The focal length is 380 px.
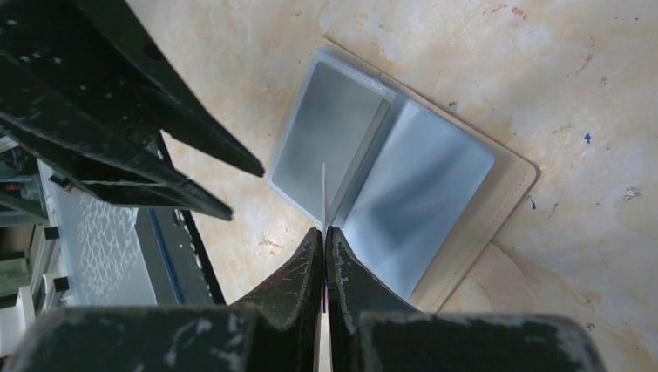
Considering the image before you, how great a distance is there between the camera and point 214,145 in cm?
20.7

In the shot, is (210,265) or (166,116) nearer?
(166,116)

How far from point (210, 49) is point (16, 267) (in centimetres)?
596.9

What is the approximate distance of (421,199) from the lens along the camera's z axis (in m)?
0.19

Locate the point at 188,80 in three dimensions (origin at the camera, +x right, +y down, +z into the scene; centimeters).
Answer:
(-14.2, -10.7, 38.2)

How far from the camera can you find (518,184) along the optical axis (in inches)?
6.56

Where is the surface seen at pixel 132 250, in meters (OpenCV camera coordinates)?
(-0.258, 0.085, 0.499)

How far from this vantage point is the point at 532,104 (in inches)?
6.33

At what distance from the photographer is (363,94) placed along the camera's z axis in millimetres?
205

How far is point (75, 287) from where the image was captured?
0.73 meters

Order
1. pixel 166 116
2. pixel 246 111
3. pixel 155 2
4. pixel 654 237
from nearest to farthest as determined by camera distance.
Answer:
pixel 654 237, pixel 166 116, pixel 246 111, pixel 155 2

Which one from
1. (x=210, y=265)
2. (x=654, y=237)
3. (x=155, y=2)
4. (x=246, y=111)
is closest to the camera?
(x=654, y=237)

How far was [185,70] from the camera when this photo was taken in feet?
1.27

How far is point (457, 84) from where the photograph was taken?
184mm

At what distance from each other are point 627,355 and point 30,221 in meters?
4.41

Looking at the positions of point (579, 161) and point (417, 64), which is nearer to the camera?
point (579, 161)

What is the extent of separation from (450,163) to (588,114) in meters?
0.06

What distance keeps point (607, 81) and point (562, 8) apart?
0.04 metres

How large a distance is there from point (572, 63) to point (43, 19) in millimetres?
224

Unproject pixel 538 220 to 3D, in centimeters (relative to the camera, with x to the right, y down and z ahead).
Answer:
(9.1, 1.5, 16.2)

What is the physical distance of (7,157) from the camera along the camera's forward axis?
3305 mm

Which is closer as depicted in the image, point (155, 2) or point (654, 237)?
point (654, 237)

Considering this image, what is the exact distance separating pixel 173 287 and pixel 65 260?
1.697 ft
